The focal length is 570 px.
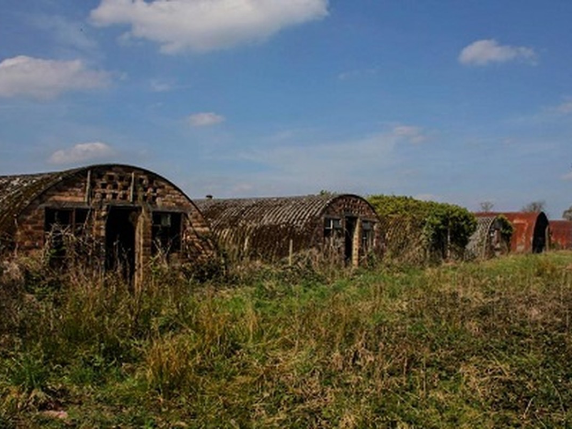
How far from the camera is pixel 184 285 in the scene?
33.4ft

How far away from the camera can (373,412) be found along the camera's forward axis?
557 cm

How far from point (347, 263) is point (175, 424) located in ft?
52.9

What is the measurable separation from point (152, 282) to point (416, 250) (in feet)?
51.3

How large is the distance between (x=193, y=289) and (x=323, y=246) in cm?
845

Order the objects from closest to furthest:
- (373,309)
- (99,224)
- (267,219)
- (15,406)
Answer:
(15,406)
(373,309)
(99,224)
(267,219)

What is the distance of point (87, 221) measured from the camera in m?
12.5

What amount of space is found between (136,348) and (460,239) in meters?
23.2

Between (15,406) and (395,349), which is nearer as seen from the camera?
(15,406)

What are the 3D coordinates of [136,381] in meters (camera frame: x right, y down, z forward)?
(-1.63, 1.82, 6.26)

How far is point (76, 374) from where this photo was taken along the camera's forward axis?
247 inches

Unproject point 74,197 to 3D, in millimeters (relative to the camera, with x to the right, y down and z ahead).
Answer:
(-4526, -361, 12309)

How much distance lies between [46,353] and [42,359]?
0.13 metres

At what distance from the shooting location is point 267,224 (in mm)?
20732

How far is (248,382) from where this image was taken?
6234mm

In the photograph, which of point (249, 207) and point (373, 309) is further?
point (249, 207)

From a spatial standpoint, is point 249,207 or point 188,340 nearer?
point 188,340

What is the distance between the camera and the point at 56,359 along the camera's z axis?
6.58 meters

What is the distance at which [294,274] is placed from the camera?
16.0 metres

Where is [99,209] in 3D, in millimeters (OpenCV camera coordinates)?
(-4146, -113, 12795)

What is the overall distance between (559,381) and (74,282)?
6476 millimetres

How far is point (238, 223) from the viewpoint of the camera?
21.7m

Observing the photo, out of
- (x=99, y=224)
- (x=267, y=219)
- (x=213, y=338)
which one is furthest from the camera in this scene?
(x=267, y=219)
